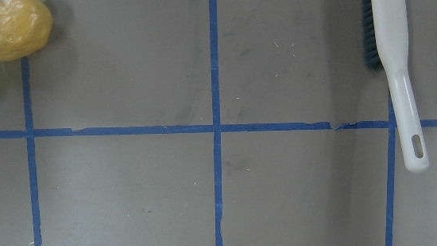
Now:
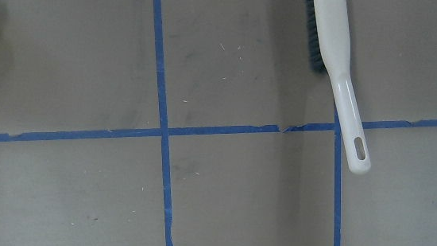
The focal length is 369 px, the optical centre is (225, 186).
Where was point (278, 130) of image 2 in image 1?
[330, 127]
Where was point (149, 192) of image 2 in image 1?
[201, 187]
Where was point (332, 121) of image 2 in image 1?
[386, 119]
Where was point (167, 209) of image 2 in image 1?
[217, 204]
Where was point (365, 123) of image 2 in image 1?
[422, 120]
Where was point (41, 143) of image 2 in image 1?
[101, 138]
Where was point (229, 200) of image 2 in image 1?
[278, 196]
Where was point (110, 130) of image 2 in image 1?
[165, 127]
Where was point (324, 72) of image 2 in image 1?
[379, 69]
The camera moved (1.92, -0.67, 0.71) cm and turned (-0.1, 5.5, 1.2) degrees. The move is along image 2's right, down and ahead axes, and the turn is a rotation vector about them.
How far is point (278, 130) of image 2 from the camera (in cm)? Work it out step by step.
Same point in image 1: (330, 127)
Lens distortion: small
Without the rotation = (330, 127) rotated by (0.1, -5.5, -1.2) degrees = (291, 126)
Shift in x = 291 - 278 = 13 px
Pixels from centre = 291 - 225 = 66 px
Depth = (focal length × move right - pixels from centre × move ahead) / shift = (369 × 1.92 - 66 × 0.71) / 13 = (708.48 - 46.86) / 13 = 661.62 / 13 = 50.9 cm
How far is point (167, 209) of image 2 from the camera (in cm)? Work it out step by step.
Same point in image 1: (217, 204)
Lens distortion: small
Without the rotation = (217, 204) rotated by (0.1, -5.5, -1.2) degrees = (182, 204)
Shift in x = 182 - 167 = 15 px
Pixels from centre = 182 - 225 = -43 px
Depth = (focal length × move right - pixels from centre × move ahead) / shift = (369 × 1.92 - (-43) × 0.71) / 15 = (708.48 - (-30.53)) / 15 = 739.01 / 15 = 49.3 cm
